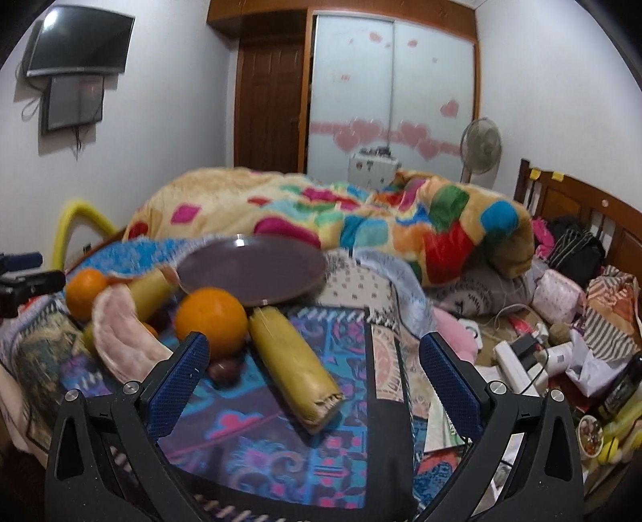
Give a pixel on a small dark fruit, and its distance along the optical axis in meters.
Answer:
(225,370), 0.169 meters

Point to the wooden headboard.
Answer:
[582,209]

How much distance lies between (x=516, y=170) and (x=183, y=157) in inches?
102.76

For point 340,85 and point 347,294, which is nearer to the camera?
point 347,294

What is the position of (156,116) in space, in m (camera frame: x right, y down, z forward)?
(-1.167, -1.117, 1.318)

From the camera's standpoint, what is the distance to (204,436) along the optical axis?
12.5 cm

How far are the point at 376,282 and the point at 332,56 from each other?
7.138ft

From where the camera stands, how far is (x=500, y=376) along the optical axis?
1.211 feet

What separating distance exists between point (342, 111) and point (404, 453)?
7.219ft

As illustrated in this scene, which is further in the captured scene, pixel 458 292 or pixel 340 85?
pixel 340 85

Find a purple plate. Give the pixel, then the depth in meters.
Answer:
(257, 269), 0.329 meters

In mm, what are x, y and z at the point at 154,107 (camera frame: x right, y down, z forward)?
(-1170, -1167, 1258)

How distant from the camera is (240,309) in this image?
0.646ft

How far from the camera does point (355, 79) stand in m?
1.626

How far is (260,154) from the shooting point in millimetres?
2587

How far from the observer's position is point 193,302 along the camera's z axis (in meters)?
0.186

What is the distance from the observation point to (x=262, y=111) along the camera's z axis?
7.674ft

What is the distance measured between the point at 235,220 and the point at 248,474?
0.594 meters

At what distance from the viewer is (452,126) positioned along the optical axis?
1.650 meters

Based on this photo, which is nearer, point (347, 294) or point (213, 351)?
point (213, 351)

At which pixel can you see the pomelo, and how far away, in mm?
(120, 341), 140 mm

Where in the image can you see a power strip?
(518,366)
